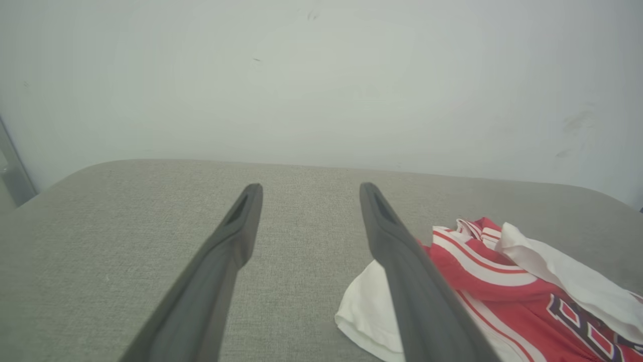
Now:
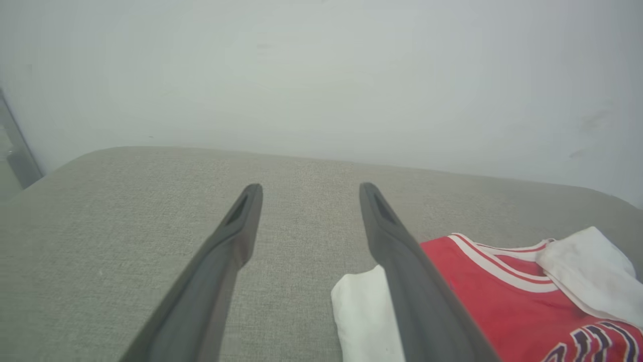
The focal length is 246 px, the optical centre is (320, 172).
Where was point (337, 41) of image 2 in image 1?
[328, 54]
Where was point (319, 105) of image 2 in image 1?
[313, 115]
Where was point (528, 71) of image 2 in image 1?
[509, 77]
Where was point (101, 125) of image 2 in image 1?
[98, 140]
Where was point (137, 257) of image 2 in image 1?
[142, 263]
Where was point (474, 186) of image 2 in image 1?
[465, 187]
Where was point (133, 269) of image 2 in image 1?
[139, 274]
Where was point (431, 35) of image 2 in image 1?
[417, 46]
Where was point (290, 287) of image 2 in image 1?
[294, 285]
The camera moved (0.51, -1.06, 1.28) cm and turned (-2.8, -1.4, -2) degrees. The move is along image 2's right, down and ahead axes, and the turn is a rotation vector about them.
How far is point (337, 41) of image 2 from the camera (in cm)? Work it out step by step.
Same point in image 1: (328, 54)
Lens distortion: small
Corrected for the turn = (328, 54) rotated by (2.8, 1.4, 2) degrees = (339, 39)
Disparity in x = 339 - 337 = 2 px, too small to triangulate
Depth by eye ≈ 48.6 cm
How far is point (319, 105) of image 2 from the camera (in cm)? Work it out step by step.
Same point in image 1: (313, 115)
Lens distortion: small
Corrected for the turn = (313, 115) rotated by (2.8, 1.4, 2) degrees = (321, 102)
Disparity in y = 102 - 105 = -3 px, too small to triangulate
Depth by eye ≈ 55.0 cm
